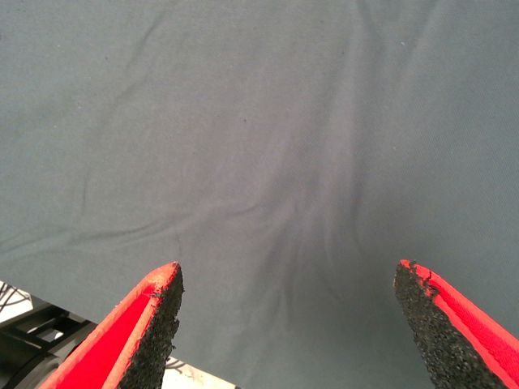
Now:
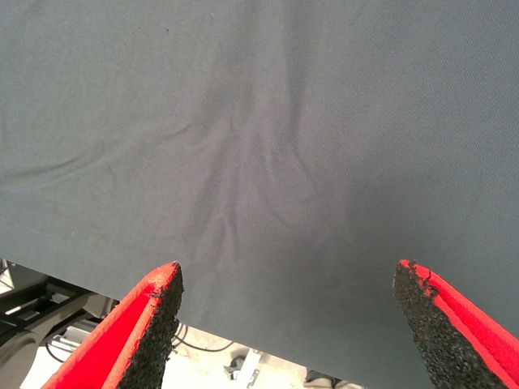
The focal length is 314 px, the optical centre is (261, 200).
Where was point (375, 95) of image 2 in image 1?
[432, 189]
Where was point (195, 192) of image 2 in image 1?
[256, 264]
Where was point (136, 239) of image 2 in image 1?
[195, 303]
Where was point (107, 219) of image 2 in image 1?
hidden
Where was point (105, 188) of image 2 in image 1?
[170, 255]
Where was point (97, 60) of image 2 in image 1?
[177, 141]
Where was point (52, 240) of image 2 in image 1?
[115, 297]
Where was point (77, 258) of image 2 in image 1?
hidden
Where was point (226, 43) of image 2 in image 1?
[298, 135]
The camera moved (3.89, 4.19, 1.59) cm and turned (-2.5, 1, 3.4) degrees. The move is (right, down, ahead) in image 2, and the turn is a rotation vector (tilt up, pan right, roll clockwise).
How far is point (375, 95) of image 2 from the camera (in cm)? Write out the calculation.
Match in image 1: (432, 189)
Lens distortion: small
Corrected for the turn = (432, 189) rotated by (2.5, -1, -3.4) degrees = (424, 166)
Parallax in y = 166 - 95 = 71 px
Pixels from centre = 166 - 200 = -34 px
Depth = (focal length * move down - pixels from centre * move ahead) / parallax = (314 * 4.19 - (-34) * 1.59) / 71 = (1315.66 - (-54.06)) / 71 = 1369.72 / 71 = 19.3 cm
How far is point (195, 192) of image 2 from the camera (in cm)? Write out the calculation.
Match in image 1: (256, 264)
Lens distortion: small
Corrected for the turn = (256, 264) rotated by (2.5, -1, -3.4) degrees = (254, 250)
Parallax in x = 254 - 195 = 59 px
Pixels from centre = 254 - 261 = -7 px
Depth = (focal length * move right - pixels from centre * move ahead) / parallax = (314 * 3.89 - (-7) * 1.59) / 59 = (1221.46 - (-11.13)) / 59 = 1232.59 / 59 = 20.9 cm
